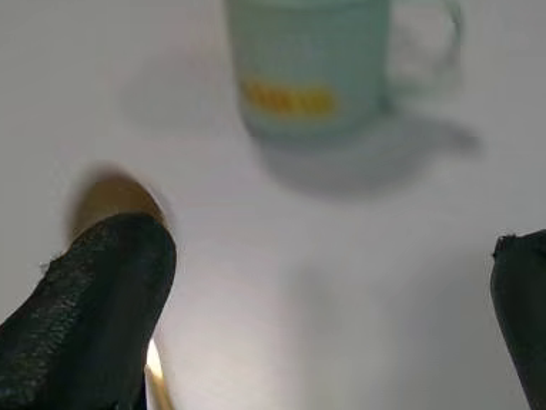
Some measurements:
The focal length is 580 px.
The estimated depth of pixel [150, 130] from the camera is 0.308 m.
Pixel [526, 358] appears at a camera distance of 0.090 m.
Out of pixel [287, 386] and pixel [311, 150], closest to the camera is pixel [287, 386].
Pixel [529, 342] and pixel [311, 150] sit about 0.205 m from each other.
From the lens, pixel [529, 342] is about 0.089 m away.
